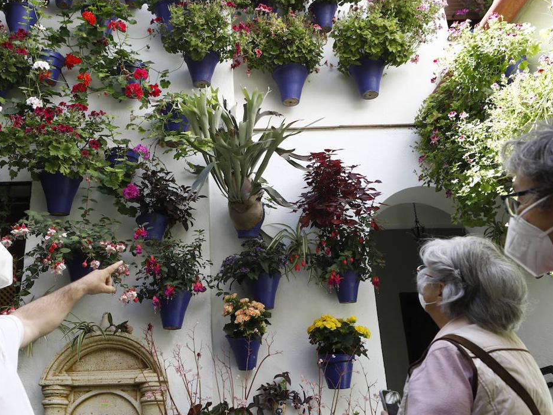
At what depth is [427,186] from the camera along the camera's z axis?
14.6 ft

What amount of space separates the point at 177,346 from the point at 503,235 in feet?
7.63

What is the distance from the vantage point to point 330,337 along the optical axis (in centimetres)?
380

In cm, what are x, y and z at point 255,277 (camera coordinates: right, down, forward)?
(-14, 46, 379)

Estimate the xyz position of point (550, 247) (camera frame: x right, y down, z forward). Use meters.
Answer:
(0.65, 0.10, 1.42)

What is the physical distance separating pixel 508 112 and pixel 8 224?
3.44m

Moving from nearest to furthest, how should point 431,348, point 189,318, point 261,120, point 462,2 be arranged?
point 431,348 → point 189,318 → point 261,120 → point 462,2

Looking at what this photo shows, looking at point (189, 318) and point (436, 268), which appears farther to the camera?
point (189, 318)

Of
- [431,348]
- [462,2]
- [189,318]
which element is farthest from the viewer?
[462,2]

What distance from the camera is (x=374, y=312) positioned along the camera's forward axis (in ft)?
13.6

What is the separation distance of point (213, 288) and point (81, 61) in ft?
6.40

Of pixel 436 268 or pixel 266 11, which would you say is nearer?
pixel 436 268

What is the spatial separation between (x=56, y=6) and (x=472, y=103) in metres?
3.36

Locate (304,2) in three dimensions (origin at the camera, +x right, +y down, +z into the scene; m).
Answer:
(0.23, -1.73, 5.00)

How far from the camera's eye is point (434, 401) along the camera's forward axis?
1.66 m

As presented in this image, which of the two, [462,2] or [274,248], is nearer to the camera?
[274,248]

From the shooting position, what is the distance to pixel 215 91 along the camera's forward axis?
13.3 feet

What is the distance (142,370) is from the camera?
12.1ft

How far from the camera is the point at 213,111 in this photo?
409 cm

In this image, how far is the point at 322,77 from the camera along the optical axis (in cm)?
486

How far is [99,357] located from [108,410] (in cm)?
35

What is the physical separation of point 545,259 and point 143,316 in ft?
9.58

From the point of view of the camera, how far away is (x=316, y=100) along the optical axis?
4.77 metres
